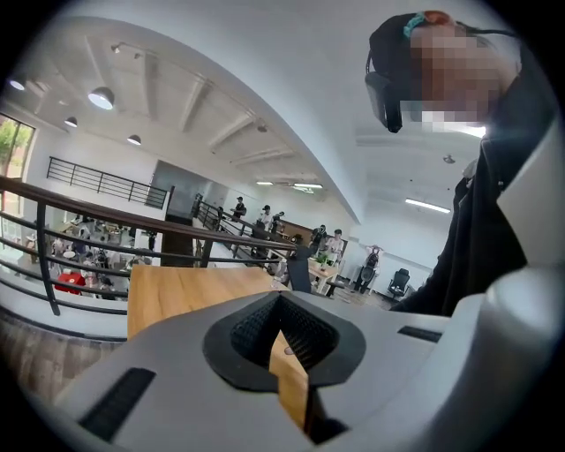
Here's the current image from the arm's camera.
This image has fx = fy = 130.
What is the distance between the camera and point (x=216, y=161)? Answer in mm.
5303mm
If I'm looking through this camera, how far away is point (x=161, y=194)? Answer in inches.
163.4in
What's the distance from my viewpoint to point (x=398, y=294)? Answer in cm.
304.0cm
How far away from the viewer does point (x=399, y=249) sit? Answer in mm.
3328mm
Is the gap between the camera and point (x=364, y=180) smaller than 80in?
No
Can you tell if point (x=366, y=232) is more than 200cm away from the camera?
Yes
